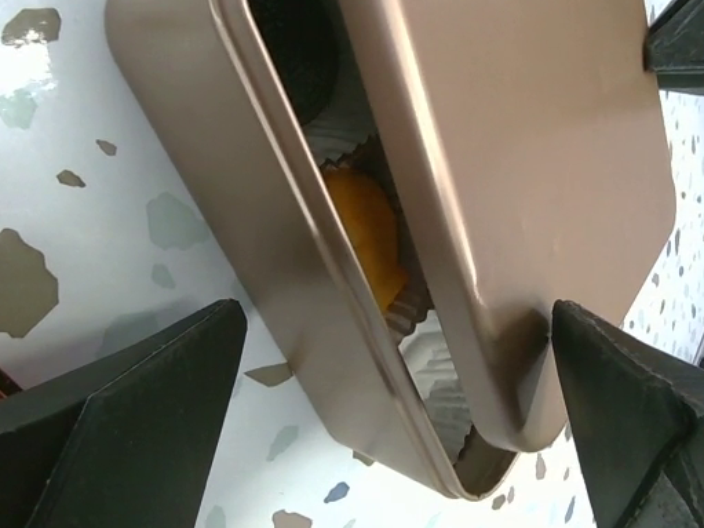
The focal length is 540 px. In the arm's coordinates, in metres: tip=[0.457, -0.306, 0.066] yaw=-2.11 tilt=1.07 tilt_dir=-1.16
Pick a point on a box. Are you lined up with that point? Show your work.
Box: at (183, 66)
Where the gripper would land if it went straight down: (395, 309)
Offset right in the image ≈ -0.051 m
Offset up in the image ≈ 0.059 m
Image right, in the arm's axes = (cos(yaw), sin(yaw)) = (cos(-2.11), sin(-2.11)) = (-0.513, -0.858)
Image up, in the arm's axes = (-sin(yaw), cos(yaw)) = (0.858, -0.513)
Move = offset right × image right + offset up × image up = -0.051 × (-0.513, -0.858) + 0.059 × (0.858, -0.513) = (0.077, 0.013) m
Target = tip + move = (0.457, -0.306) + (0.077, 0.013) = (0.534, -0.293) m
Distance to move = √(0.077² + 0.013²) = 0.078 m
Lined up (within 0.02 m)? 0.078 ≥ 0.02, so no
